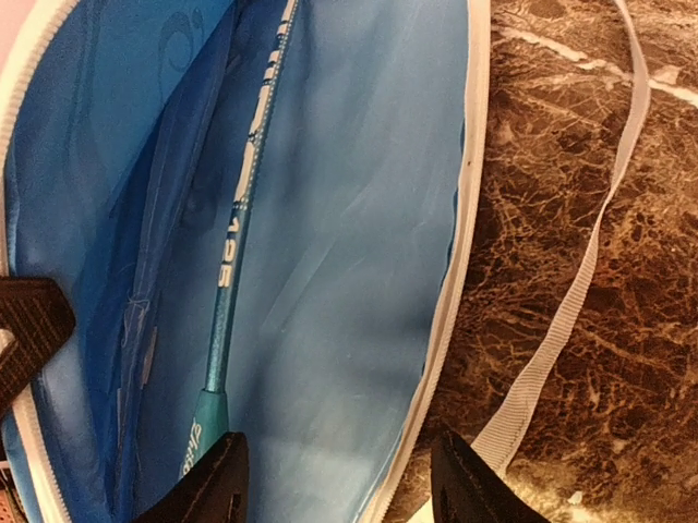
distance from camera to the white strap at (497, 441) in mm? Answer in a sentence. I'd estimate 117 millimetres.
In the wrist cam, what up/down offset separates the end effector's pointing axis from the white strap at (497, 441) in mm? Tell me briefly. Estimate: 22 millimetres down.
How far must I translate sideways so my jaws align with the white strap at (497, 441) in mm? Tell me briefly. From here, 57 millimetres to the right.
